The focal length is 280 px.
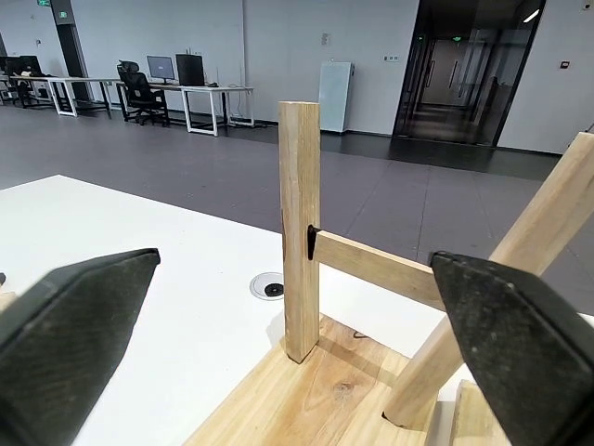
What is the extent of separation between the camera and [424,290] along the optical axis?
185 mm

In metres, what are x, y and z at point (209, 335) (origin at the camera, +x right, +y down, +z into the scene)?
(-0.093, 0.104, 0.302)

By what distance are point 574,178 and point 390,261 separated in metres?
0.101

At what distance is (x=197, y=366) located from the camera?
0.882 feet

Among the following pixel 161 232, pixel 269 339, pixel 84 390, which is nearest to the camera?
pixel 84 390

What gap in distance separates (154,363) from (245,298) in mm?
119

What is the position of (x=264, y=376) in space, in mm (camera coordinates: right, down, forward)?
(-25, 114, 232)

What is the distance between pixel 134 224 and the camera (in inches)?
20.05

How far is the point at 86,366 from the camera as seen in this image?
0.062 metres

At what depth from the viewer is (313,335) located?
254mm

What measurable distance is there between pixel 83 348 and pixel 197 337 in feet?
0.847

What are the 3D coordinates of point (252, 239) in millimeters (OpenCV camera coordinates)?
(-73, 1, 478)

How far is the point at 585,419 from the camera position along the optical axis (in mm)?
45

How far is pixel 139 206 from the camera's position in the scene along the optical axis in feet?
1.884

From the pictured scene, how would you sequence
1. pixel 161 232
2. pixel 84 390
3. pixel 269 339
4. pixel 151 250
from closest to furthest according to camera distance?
pixel 84 390 < pixel 151 250 < pixel 269 339 < pixel 161 232

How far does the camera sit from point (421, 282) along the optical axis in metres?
0.185

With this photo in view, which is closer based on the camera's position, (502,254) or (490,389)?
(490,389)

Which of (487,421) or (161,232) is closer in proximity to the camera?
(487,421)

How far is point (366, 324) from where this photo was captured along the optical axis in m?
0.324

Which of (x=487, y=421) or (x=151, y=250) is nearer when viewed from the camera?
(x=151, y=250)

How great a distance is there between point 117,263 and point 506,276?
0.316ft

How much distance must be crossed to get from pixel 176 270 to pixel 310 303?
0.784ft

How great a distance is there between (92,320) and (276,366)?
0.201 m
